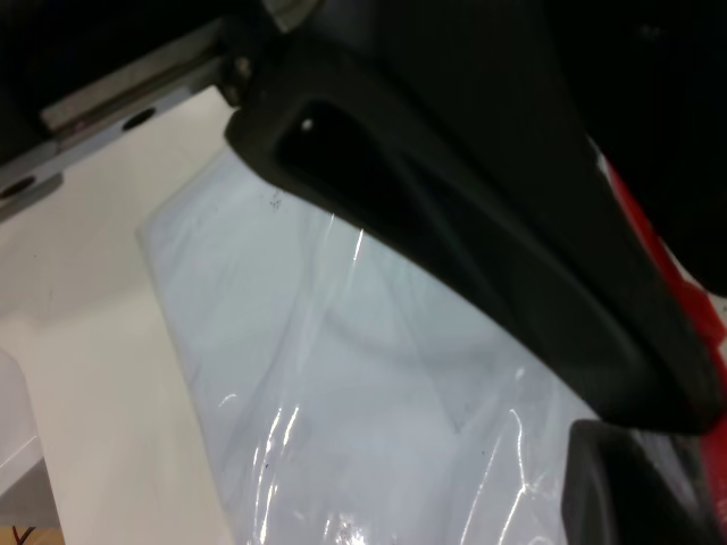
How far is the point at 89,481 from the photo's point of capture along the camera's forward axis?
0.343 metres

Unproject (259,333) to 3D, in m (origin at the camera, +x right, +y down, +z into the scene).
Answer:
(-0.044, 0.025, 0.313)

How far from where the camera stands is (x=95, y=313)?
380 millimetres

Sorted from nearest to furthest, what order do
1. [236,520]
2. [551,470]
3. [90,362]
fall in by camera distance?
1. [551,470]
2. [236,520]
3. [90,362]

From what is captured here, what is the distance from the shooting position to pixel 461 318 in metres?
0.262

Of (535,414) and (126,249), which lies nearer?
(535,414)

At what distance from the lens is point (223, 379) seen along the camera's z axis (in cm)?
31.7

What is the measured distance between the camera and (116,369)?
1.175 feet

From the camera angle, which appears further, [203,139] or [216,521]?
[203,139]

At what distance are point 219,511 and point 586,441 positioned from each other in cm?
21.9

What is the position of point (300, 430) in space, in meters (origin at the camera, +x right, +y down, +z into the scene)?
(-0.023, 0.063, 0.286)

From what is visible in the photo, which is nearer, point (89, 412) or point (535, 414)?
point (535, 414)

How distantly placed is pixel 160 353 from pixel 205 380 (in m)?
0.035

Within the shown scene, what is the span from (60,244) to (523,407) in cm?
30.2

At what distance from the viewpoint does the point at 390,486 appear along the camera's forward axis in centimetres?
25.5

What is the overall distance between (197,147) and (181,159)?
0.47 inches

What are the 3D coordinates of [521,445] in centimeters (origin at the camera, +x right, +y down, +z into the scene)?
(5.6, 5.7, 23.5)

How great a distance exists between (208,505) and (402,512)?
9.5 centimetres

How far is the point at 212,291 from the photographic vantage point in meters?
0.338

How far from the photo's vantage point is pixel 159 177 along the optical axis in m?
0.387

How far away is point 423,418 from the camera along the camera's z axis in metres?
0.258

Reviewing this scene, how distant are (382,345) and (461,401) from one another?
0.042 m

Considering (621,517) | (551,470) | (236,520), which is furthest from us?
(236,520)
